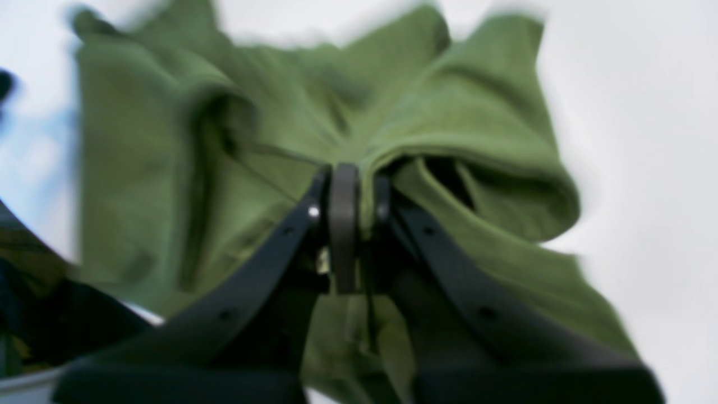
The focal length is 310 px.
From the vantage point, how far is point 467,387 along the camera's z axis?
37mm

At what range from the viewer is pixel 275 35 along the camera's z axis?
24.3 cm

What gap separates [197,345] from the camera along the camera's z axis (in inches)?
1.97

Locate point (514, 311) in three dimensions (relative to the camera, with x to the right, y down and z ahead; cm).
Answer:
(2.9, 2.0, 5.7)

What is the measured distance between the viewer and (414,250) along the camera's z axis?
7.9cm

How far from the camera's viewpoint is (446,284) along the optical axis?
6.4cm

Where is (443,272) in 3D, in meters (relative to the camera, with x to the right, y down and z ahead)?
(0.018, 0.016, 0.068)

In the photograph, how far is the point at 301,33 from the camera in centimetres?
23.7

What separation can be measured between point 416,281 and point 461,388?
0.135ft

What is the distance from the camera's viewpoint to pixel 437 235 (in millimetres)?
81

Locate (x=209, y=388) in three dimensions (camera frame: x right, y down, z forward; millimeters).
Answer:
(-18, 22, 36)

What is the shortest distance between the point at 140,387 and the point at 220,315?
21 millimetres

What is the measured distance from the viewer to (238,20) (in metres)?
0.254

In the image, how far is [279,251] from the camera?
75mm
